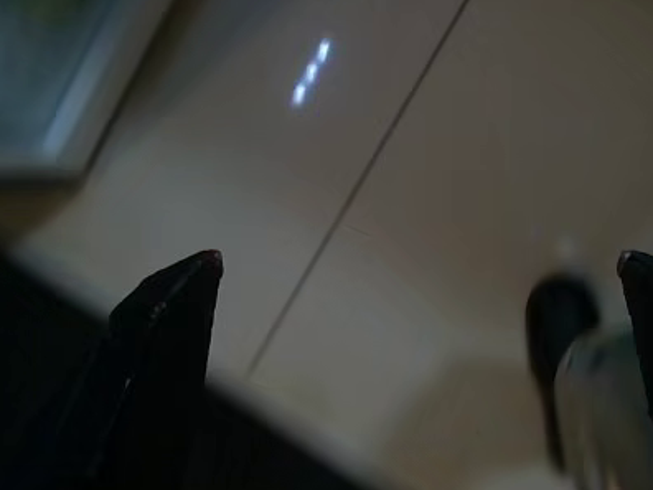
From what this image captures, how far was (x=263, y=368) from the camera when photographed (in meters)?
0.709

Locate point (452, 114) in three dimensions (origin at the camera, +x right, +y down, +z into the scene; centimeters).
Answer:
(12.5, -12.9, 63.9)

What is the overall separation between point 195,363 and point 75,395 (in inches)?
1.10

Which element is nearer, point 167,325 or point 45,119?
point 167,325

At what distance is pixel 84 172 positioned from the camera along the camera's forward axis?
0.710m

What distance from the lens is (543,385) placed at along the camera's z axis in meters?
0.600

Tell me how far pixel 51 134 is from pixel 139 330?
0.638 m

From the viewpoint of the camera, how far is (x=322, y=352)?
69.3 centimetres

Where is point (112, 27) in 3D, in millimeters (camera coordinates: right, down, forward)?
(-199, -204, 617)

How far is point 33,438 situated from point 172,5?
0.641 metres

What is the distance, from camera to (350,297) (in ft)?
2.231

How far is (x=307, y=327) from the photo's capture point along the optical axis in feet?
2.277

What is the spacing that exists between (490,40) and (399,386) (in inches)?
14.11

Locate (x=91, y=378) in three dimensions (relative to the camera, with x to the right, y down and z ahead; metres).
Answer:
(-0.026, 0.015, 0.077)

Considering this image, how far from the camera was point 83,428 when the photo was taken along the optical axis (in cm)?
7.2

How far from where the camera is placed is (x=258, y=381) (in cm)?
71.2

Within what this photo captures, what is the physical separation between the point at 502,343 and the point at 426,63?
290mm

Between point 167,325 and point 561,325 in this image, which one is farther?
point 561,325

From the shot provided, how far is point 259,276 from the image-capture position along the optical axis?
70.2 centimetres

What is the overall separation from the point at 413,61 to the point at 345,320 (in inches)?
10.65

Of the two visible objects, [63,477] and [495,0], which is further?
[495,0]
